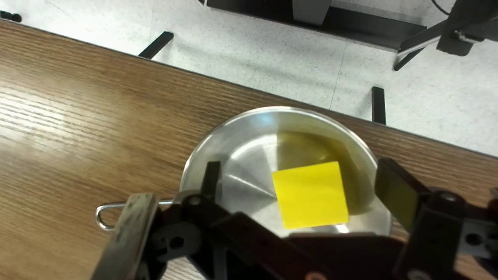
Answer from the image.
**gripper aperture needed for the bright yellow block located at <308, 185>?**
~4.1 cm

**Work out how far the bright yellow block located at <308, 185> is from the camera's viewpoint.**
~17.8 cm

